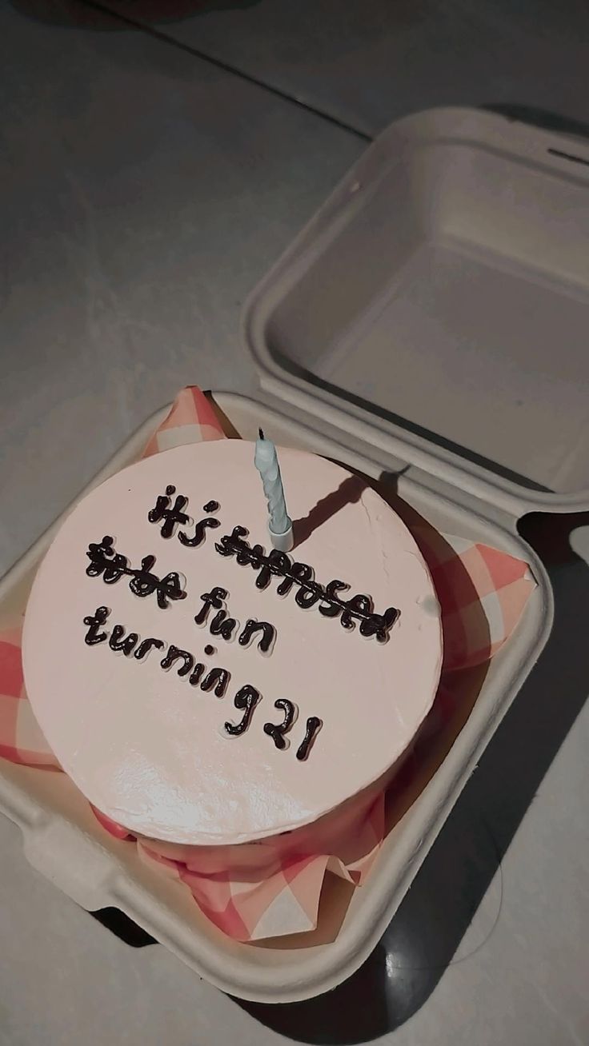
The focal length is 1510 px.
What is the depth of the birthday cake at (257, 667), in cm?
36.4
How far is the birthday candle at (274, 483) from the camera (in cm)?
34.8
